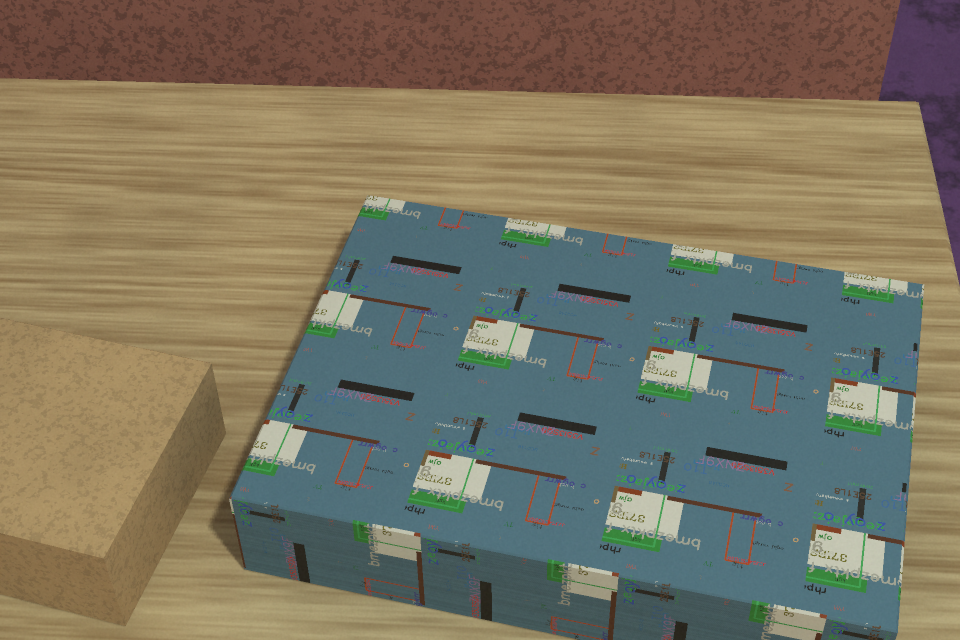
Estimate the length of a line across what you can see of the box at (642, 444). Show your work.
Physical span ≈ 20.7 cm
Edge pixels: (280, 386), (908, 487)
Span in pixels = √((908 − 280)² + (487 − 386)²) = 636 px
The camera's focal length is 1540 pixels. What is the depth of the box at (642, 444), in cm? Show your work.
Depth = focal length × physical span ÷ span in pixels = 1540 × 20.7 ÷ 636 = 50.1 cm
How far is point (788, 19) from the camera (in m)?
0.791
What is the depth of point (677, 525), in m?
0.476
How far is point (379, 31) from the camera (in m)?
0.811
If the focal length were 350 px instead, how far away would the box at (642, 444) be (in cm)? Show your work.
Depth = focal length × physical span ÷ span in pixels = 350 × 20.7 ÷ 636 = 11.4 cm
